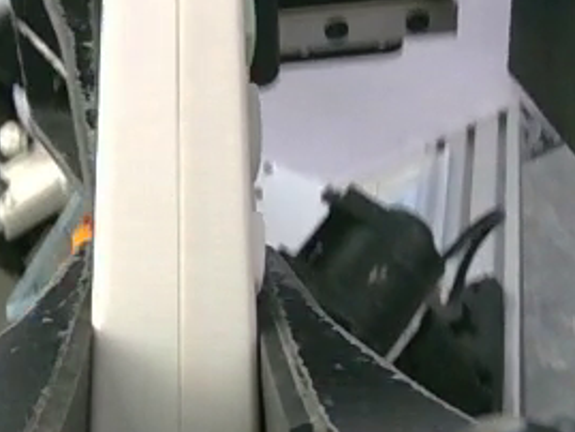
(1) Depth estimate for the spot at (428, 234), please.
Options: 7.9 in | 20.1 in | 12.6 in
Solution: 20.1 in
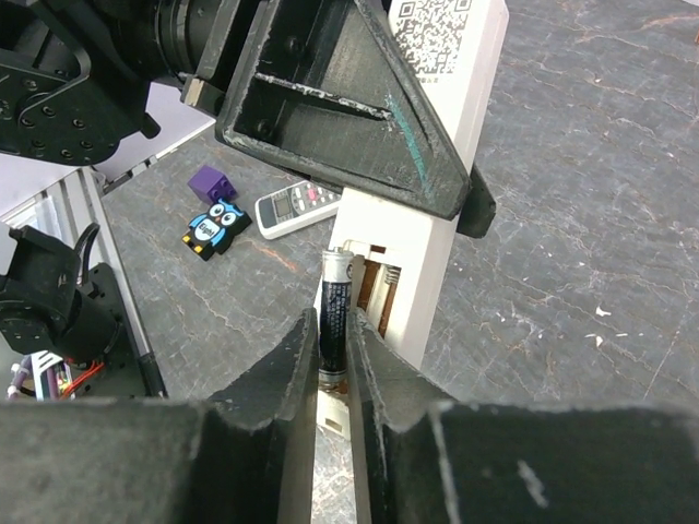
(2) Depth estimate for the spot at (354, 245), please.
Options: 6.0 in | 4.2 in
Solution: 6.0 in
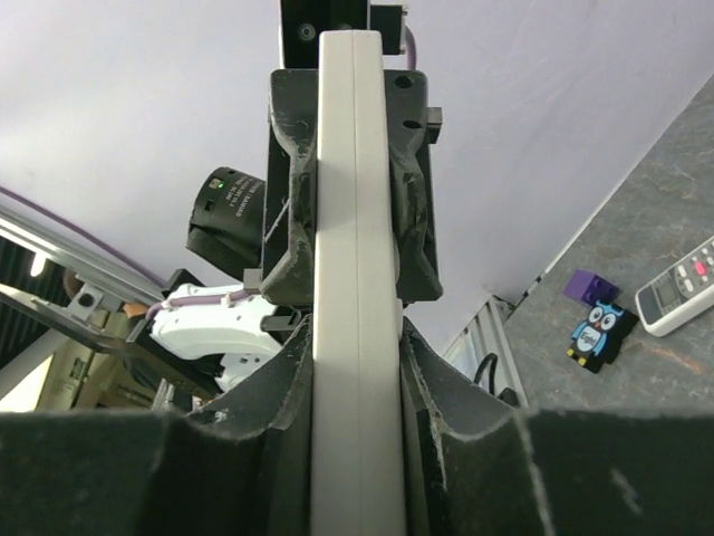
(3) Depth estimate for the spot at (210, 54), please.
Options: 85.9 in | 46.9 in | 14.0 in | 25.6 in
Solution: 25.6 in
